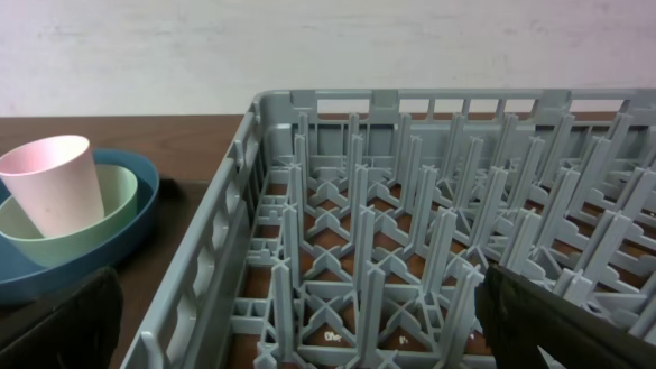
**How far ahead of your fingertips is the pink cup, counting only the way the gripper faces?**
18.9 centimeters or so.

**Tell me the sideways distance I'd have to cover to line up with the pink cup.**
20.2 centimeters to the left to line up with the pink cup.

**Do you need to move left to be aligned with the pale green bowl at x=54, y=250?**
Yes

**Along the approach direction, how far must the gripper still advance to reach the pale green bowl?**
16.2 centimeters along the approach axis.

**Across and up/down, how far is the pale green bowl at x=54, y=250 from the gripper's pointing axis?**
The alignment correction needed for the pale green bowl at x=54, y=250 in the gripper's frame is 19.4 centimeters to the left and 11.2 centimeters down.

